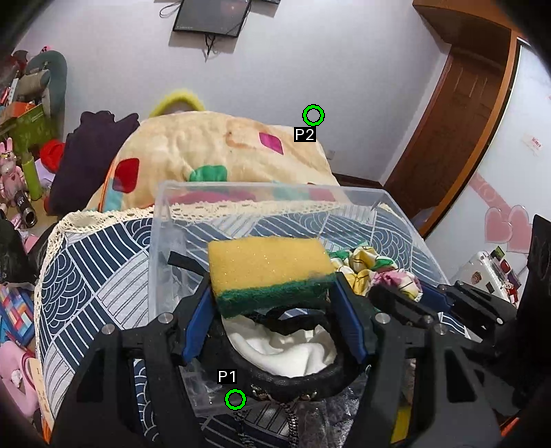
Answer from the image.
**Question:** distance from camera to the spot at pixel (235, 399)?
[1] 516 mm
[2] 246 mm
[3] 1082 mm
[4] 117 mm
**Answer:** [4]

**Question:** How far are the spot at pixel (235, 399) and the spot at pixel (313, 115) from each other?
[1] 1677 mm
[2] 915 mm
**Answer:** [1]

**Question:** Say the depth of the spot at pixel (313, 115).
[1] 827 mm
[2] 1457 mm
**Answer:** [2]

